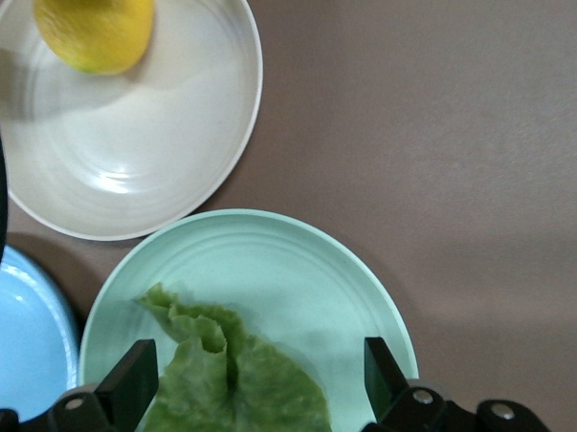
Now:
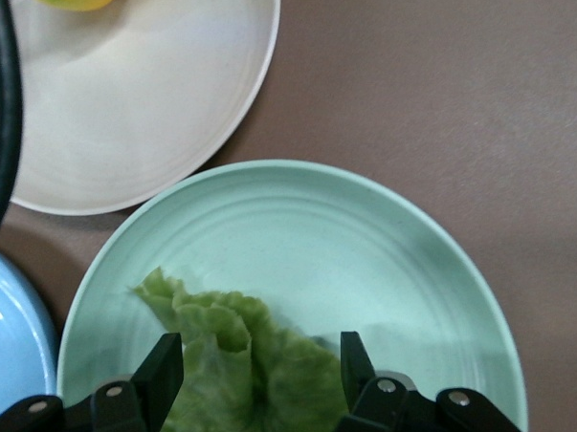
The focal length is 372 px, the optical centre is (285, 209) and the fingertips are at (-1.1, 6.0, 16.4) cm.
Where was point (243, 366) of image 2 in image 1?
[220, 363]
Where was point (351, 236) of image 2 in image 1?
[309, 267]
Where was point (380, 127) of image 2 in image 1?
[337, 180]
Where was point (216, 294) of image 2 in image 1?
[203, 306]
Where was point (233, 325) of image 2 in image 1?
[214, 332]
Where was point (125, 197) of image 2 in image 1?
[135, 228]
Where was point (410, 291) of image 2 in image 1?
[348, 309]
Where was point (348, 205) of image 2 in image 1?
[308, 244]
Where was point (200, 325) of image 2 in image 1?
[189, 330]
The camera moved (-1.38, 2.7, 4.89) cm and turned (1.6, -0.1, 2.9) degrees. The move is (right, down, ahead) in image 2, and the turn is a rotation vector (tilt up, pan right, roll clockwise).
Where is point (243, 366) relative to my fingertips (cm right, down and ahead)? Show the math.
Match in image 1: (220, 363)
Lens distortion: small
Corrected for the turn = (220, 363) rotated by (-1.6, 0.1, -2.9) degrees = (228, 378)
Parallax in x = 228 − 243 = -15 px
Pixels from centre = 228 − 285 = -57 px
Depth = (focal length × move right − pixels from centre × move ahead) ÷ parallax = (372 × (-1.38) − (-57) × 4.89) ÷ (-15) = (-513.36 − (-278.73)) ÷ (-15) = -234.63 ÷ (-15) = 15.6 cm
Right of the camera = (x − centre x) × depth ÷ focal length = (243 − 285) × 15.6 ÷ 372 = -1.8 cm
Down from the camera = (y − centre y) × depth ÷ focal length = (366 − 209) × 15.6 ÷ 372 = 6.6 cm
Offset = (right, down, depth) − fingertips = (-1.8, 6.6, 15.6) − (-1.1, 6.0, 16.4) = (-0.7, 0.6, -0.8) cm
Between the fingers? yes
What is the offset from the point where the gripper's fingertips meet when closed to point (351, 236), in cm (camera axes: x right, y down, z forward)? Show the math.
Match in image 1: (309, 267)
Lens distortion: small
Corrected for the turn = (309, 267) rotated by (-1.6, 0.1, -2.9) degrees = (313, 276)
Parallax in y = 276 − 236 = 40 px
Pixels from centre = 276 − 209 = 67 px
Depth = (focal length × move down − pixels from centre × move ahead) ÷ parallax = (372 × 2.7 − 67 × 4.89) ÷ 40 = (1004.4 − 327.63) ÷ 40 = 676.77 ÷ 40 = 16.9 cm
Right of the camera = (x − centre x) × depth ÷ focal length = (351 − 285) × 16.9 ÷ 372 = 3.0 cm
Down from the camera = (y − centre y) × depth ÷ focal length = (236 − 209) × 16.9 ÷ 372 = 1.2 cm
Offset = (right, down, depth) − fingertips = (3.0, 1.2, 16.9) − (-1.1, 6.0, 16.4) = (4.1, -4.8, 0.5) cm
Between the fingers? no
